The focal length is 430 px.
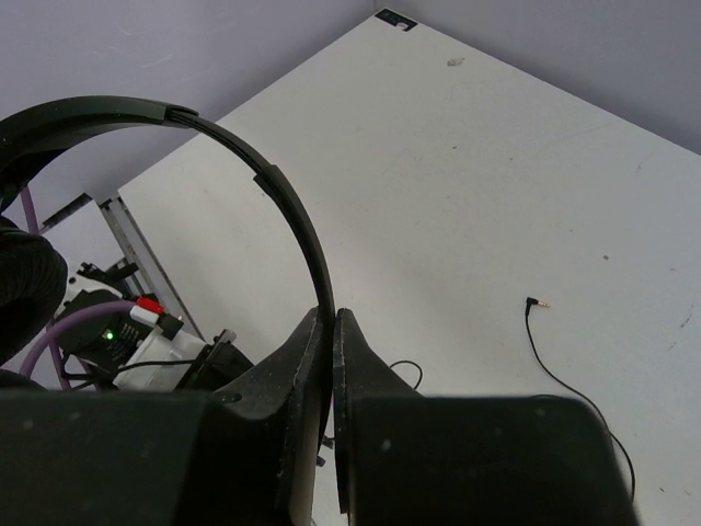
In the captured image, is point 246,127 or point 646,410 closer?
point 646,410

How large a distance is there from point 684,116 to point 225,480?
76.3cm

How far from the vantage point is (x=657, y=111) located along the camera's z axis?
61.5 cm

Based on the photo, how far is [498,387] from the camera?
1.642ft

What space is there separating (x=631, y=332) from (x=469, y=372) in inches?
7.62

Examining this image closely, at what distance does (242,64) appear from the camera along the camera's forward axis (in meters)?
0.87

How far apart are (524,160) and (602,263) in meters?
0.20

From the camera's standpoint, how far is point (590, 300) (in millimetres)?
527

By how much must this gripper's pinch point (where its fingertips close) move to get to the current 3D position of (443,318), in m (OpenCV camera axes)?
(0.126, 0.047, 0.409)

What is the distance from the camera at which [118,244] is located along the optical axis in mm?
758

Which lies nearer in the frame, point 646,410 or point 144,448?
point 144,448

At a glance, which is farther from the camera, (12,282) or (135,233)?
(135,233)

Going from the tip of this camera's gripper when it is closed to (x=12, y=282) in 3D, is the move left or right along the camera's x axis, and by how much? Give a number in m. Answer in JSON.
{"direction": "left", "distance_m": 0.104}

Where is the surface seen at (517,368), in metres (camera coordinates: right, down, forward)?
(0.198, 0.118, 0.506)

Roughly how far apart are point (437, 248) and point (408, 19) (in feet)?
1.92

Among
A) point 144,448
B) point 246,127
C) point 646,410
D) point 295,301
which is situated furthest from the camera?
point 246,127

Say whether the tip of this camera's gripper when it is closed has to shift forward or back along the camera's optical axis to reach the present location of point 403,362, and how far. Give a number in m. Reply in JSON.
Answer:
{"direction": "forward", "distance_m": 0.392}

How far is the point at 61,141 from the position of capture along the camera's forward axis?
0.13 m

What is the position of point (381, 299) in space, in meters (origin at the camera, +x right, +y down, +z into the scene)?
(0.042, 0.041, 0.592)

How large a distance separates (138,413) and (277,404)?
33 millimetres

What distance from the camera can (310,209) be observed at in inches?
27.65

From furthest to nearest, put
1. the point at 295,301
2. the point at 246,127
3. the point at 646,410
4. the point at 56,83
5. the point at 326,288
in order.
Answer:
the point at 246,127 → the point at 56,83 → the point at 295,301 → the point at 646,410 → the point at 326,288

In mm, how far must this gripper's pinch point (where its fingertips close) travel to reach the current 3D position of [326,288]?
23

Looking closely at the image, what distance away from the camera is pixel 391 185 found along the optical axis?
69.1 centimetres

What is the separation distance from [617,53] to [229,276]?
0.66 meters

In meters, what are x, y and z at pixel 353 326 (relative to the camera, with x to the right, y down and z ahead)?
(0.001, 0.016, 0.122)

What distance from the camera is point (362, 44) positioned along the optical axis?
903mm
